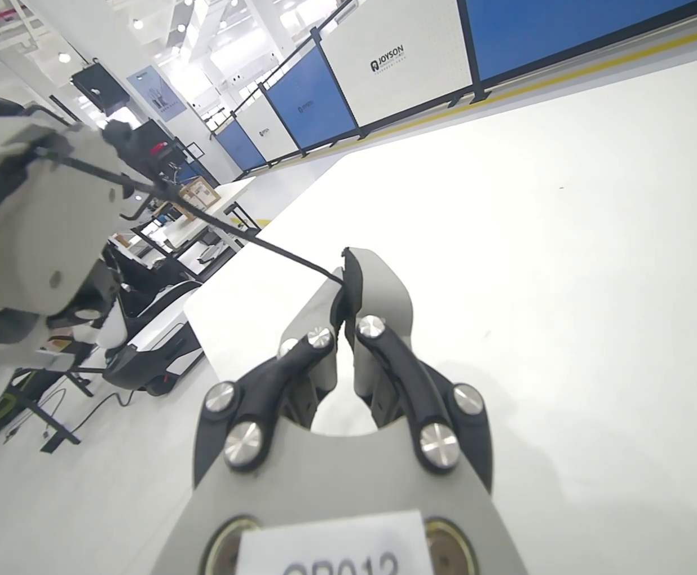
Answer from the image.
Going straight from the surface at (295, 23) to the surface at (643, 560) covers 6.7 m.
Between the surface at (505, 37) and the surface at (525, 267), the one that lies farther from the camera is the surface at (505, 37).
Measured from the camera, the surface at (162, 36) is 4.2 m away.
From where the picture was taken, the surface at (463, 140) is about 0.4 m away.
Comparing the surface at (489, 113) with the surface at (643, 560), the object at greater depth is the surface at (489, 113).
